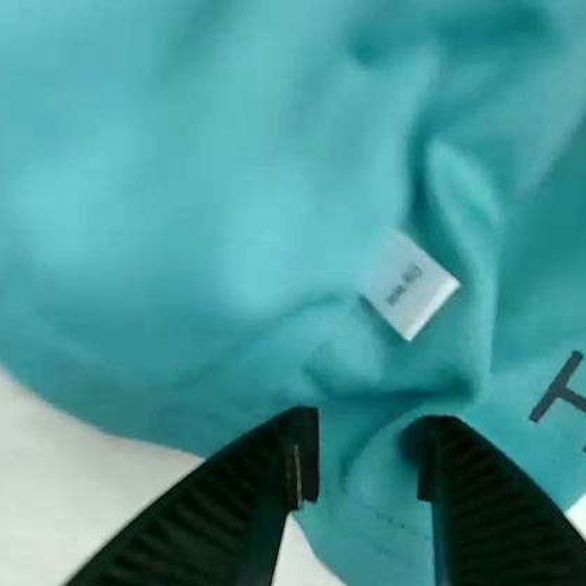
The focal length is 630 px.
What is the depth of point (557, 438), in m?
0.136
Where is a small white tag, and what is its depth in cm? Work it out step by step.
Location: (409, 289)
Opposite edges: (381, 312), (429, 257)
Size in the image = √((429 - 381)² + (312 - 257)²) = 73 px
Actual size ≈ 1.5 cm
Distance from the camera = focal length · actual size / size in the image = 630 · 1.5 / 73 = 12.9 cm
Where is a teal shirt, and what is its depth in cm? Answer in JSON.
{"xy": [468, 133], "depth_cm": 11.9}
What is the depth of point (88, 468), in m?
0.152
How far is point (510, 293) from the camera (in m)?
0.129
